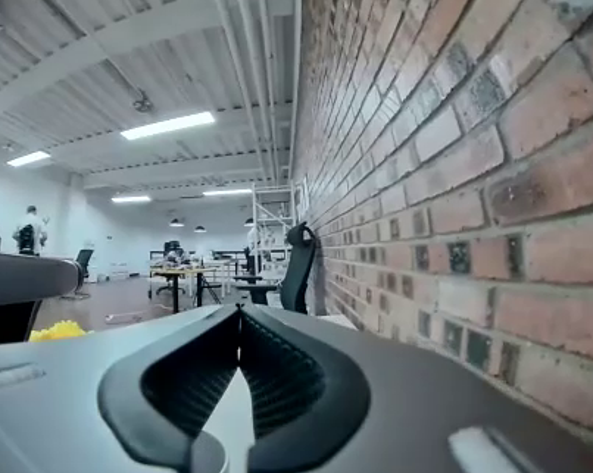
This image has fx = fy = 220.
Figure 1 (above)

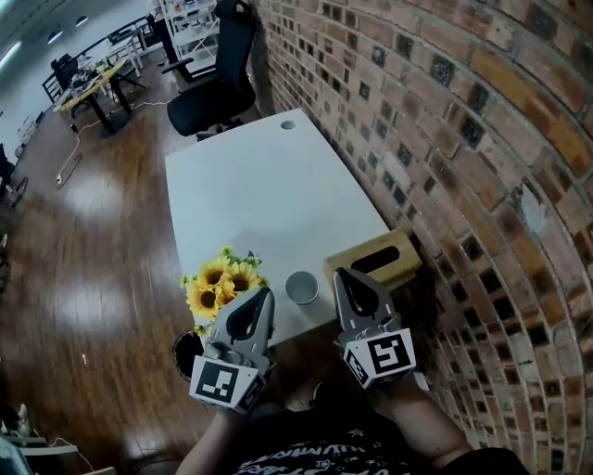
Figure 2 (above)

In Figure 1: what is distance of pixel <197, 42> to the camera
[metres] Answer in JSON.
{"result_m": 1.41}
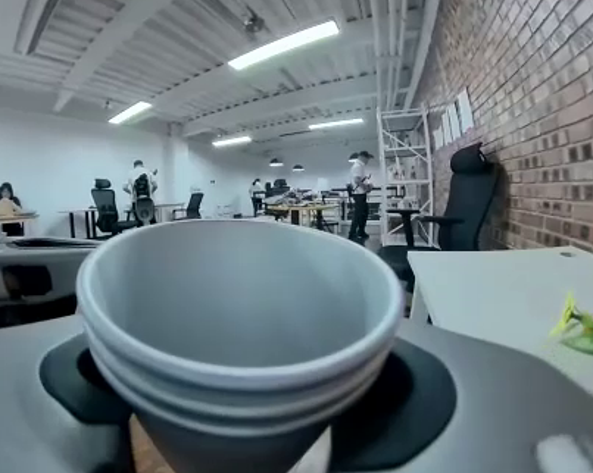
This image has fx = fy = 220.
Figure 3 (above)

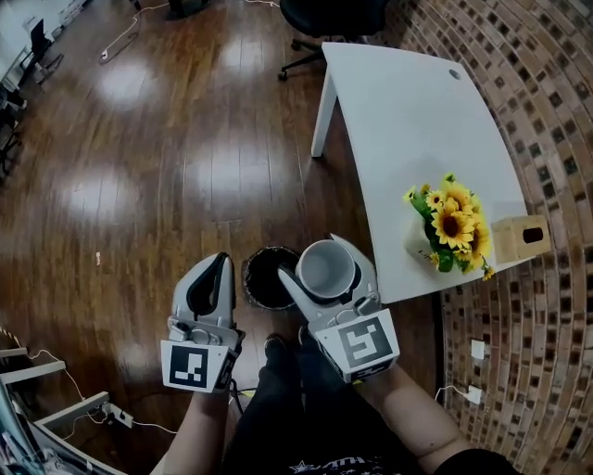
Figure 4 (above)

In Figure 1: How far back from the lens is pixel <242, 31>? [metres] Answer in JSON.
{"result_m": 1.40}
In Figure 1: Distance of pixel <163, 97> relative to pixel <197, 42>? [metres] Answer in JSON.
{"result_m": 0.97}
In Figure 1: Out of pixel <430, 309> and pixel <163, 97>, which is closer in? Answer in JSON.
{"result": "pixel <430, 309>"}
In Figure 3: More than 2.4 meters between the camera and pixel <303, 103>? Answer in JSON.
{"result": true}
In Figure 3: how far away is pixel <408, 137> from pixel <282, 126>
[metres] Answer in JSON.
{"result_m": 2.48}
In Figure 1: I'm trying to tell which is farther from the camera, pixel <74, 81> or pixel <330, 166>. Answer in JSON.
{"result": "pixel <74, 81>"}
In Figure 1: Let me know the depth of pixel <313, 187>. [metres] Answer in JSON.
{"result_m": 1.53}
